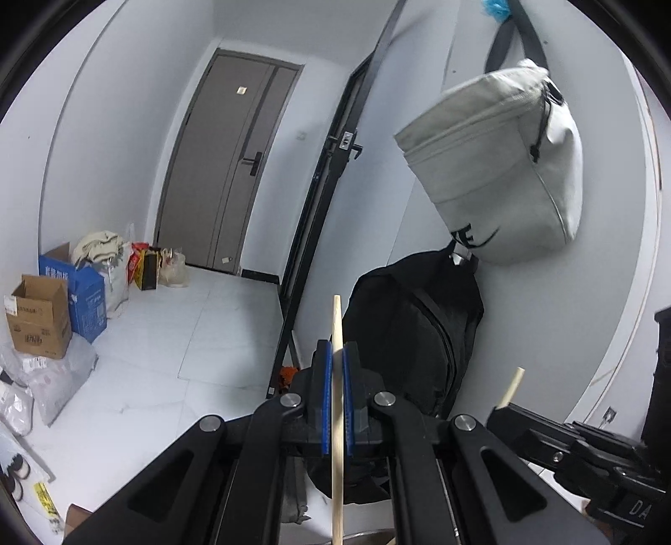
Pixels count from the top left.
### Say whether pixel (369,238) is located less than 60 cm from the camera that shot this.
no

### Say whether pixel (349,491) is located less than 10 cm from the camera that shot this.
no

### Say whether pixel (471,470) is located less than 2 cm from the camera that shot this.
no

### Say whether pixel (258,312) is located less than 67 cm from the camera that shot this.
no

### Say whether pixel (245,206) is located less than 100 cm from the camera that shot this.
no

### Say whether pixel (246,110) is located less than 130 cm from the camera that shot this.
no

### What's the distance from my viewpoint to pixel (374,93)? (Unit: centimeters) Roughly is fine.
95 cm

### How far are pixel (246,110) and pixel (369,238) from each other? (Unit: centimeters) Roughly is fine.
183 cm

